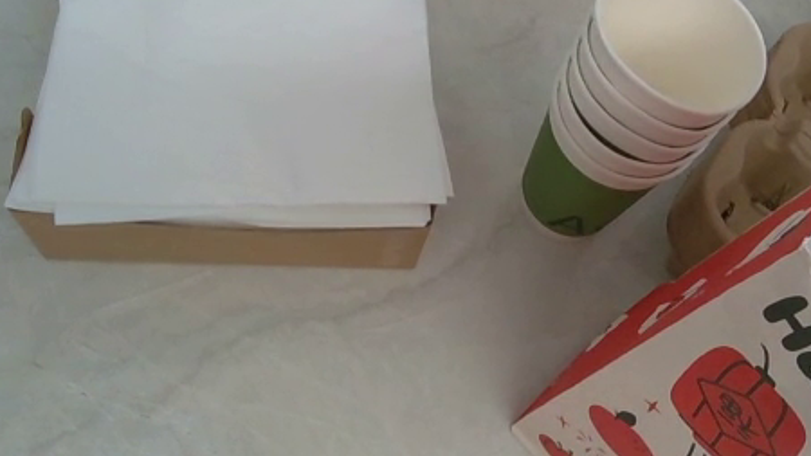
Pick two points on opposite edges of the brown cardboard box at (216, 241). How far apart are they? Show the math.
Actual size ~ 20.1 cm
Edges: (27, 235), (421, 249)
Size in the image = sqrt((421 - 27)**2 + (249 - 235)**2) = 394 px
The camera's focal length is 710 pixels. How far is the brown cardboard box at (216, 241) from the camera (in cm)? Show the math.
Distance = focal length * actual size / size in the image = 710 * 20.1 / 394 = 36.2 cm
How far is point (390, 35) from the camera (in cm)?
42.5
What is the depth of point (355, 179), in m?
0.377
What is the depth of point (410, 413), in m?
0.397
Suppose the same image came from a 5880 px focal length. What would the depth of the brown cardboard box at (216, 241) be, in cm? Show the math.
Distance = focal length * actual size / size in the image = 5880 * 20.1 / 394 = 300.0 cm
